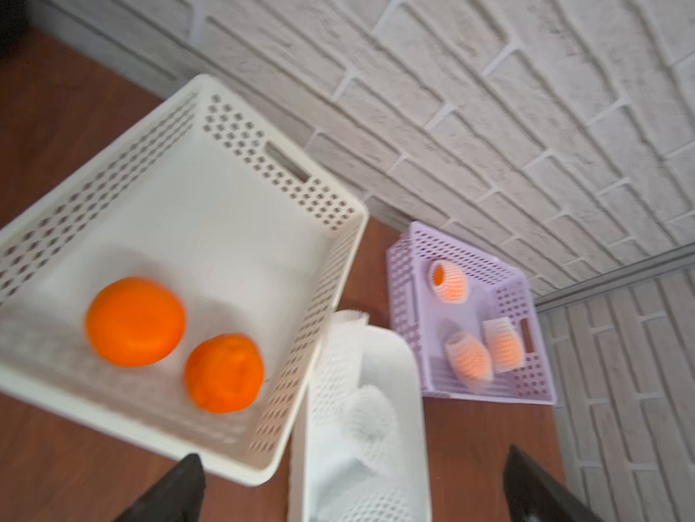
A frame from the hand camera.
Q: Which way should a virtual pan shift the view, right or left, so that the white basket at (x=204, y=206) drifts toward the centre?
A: left
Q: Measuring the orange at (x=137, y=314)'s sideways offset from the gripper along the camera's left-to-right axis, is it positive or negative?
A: negative
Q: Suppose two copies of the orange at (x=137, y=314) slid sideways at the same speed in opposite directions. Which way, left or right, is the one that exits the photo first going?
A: left
